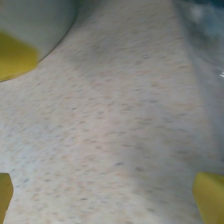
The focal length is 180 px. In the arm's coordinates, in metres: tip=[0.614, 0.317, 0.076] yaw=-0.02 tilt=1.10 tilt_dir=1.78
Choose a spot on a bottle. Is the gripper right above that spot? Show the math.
Bottle: pixel (217, 70)
Going straight down, the gripper lands at: (132, 198)
Gap right in the picture ≈ 0.086 m
Gap up in the picture ≈ 0.093 m
Picture right, in the arm's axes = (cos(yaw), sin(yaw)) = (cos(-0.02), sin(-0.02)) = (1.000, -0.020)
Picture up, in the arm's axes = (-sin(yaw), cos(yaw)) = (0.020, 1.000)
Move = gap right * picture right + gap up * picture up = 0.086 * (1.000, -0.020) + 0.093 * (0.020, 1.000) = (0.088, 0.091) m
New position = tip + move = (0.614, 0.317) + (0.088, 0.091) = (0.702, 0.408) m
Distance to move = sqrt(0.088^2 + 0.091^2) = 0.127 m
Lined up (within 0.02 m)? 0.127 >= 0.02, so no
